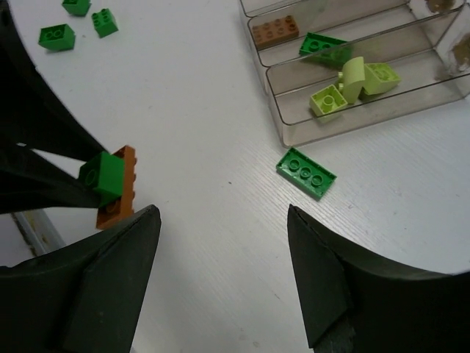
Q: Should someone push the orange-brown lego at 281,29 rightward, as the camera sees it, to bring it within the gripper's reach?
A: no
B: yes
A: A: no
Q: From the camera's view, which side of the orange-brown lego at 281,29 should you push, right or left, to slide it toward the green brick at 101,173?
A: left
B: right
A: B: right
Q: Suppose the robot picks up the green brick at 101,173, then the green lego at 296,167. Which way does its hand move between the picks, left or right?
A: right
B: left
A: A: right
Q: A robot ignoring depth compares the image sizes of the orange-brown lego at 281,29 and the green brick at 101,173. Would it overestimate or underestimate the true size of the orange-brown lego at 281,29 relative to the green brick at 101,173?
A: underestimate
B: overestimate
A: A: underestimate
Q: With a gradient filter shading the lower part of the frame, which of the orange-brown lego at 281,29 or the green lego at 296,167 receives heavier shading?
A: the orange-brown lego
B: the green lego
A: B: the green lego
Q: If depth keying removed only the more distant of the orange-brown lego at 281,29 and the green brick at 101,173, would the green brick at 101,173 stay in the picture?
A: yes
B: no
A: A: yes
